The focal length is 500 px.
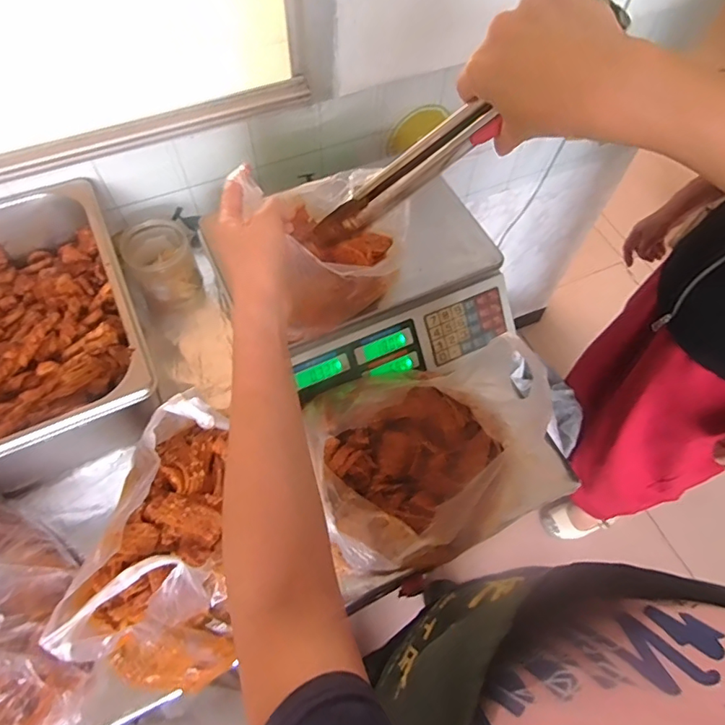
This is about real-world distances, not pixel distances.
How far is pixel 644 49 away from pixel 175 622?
1.685 feet

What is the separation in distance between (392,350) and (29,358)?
401 mm

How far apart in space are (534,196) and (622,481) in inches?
24.89

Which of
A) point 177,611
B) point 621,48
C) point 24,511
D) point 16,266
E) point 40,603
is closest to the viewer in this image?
point 621,48

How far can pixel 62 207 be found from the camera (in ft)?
2.019

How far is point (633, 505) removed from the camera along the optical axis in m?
1.072

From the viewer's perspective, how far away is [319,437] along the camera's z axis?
20.05 inches

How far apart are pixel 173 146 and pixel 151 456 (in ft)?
1.342

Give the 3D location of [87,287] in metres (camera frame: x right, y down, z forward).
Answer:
(-0.326, -0.089, 0.592)

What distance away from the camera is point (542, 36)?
0.285 meters

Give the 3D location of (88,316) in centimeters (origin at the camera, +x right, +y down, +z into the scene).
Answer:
(-31.0, -5.2, 56.5)

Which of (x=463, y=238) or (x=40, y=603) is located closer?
(x=40, y=603)

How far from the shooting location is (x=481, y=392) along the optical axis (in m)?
0.563

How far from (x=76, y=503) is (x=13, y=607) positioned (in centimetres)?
12.6

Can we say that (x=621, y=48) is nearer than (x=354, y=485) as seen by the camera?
Yes

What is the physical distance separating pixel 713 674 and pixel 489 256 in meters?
0.483

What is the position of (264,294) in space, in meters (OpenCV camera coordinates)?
(-0.072, -0.050, 0.366)

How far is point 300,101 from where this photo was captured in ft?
2.196

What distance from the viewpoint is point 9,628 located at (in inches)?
17.82

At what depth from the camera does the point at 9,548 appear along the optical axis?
48.7 cm

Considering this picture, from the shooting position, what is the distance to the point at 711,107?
0.265 metres

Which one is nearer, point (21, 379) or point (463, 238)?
point (21, 379)

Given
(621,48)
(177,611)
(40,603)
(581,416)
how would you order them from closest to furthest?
(621,48), (177,611), (40,603), (581,416)
